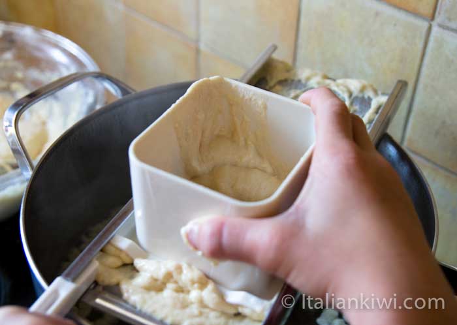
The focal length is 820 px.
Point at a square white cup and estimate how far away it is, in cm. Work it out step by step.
Position in the image: (199, 200)
Opposite edges: (140, 243), (311, 110)
Size in the image = √((311 − 140)² + (243 − 110)²) = 217 px
True size ≈ 11.5 cm
Distance from the camera = focal length × true size / size in the image = 820 × 11.5 / 217 = 43.5 cm
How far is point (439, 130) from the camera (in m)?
0.590
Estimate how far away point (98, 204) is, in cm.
58.5
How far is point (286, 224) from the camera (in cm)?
40.2
